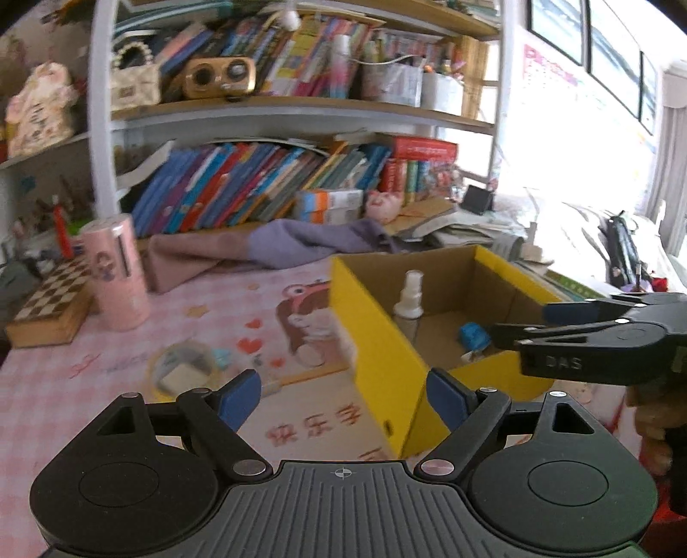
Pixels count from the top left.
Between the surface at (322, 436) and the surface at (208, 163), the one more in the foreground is the surface at (322, 436).
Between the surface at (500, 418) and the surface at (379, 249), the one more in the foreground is the surface at (500, 418).
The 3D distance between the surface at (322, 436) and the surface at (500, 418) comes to 25.4 cm.
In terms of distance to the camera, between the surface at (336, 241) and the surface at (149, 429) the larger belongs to the surface at (336, 241).
